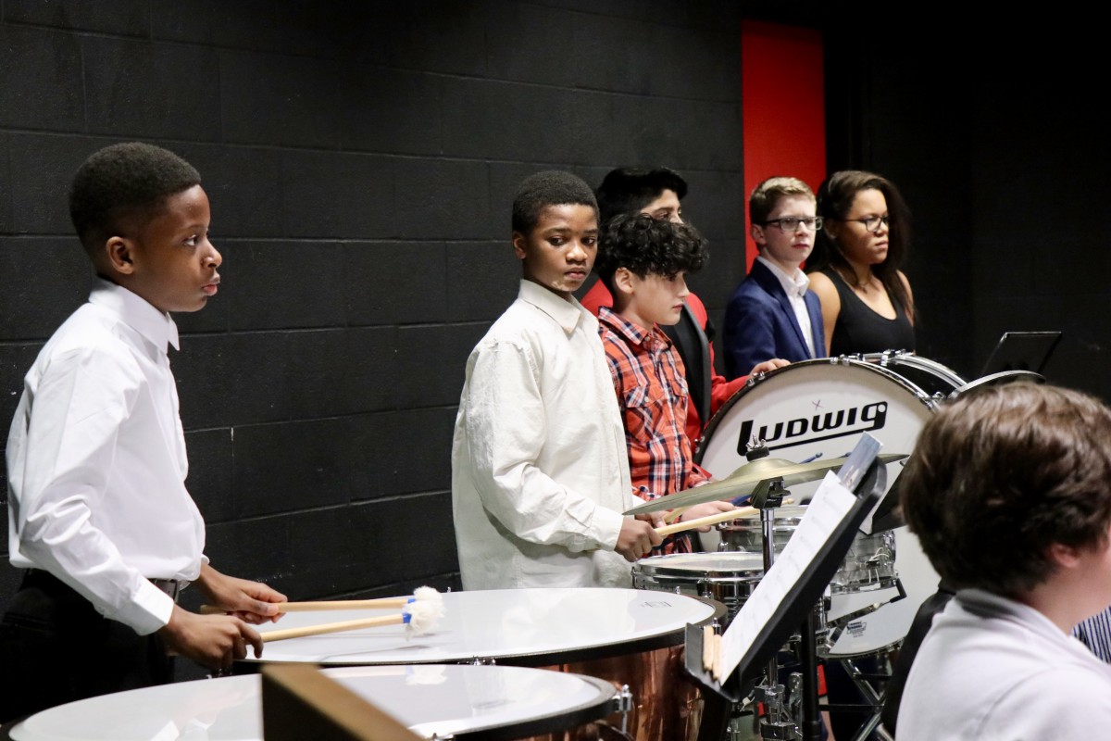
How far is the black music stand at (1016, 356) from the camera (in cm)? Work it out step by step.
Edge pixels: (981, 374), (1062, 334)
Physical span ≈ 26.9 cm
Span in the image = √((1062 - 981)² + (374 - 334)²) = 90 px
Focal length ≈ 1290 px
Depth = focal length · physical span / span in the image = 1290 · 26.9 / 90 = 385.6 cm
